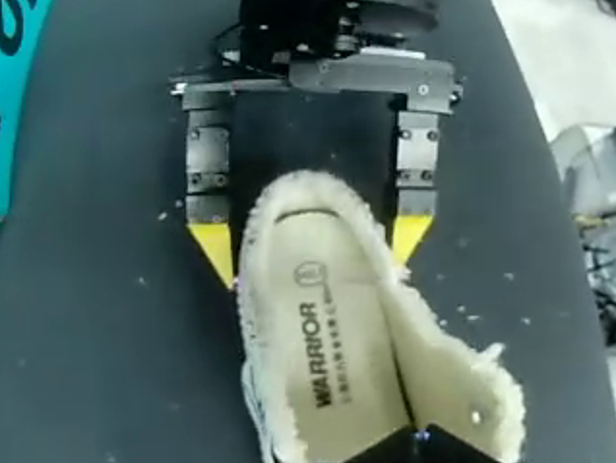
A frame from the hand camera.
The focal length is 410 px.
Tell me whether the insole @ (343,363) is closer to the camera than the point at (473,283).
yes
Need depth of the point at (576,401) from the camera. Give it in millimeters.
Roughly 219 mm.
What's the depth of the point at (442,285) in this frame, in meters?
Roughly 0.231 m.
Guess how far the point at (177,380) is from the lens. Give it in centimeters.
Maybe 20.4 cm.
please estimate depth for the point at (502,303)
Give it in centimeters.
Looks like 23.2 cm.
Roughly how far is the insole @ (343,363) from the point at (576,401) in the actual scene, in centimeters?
It comes to 17.5 cm.
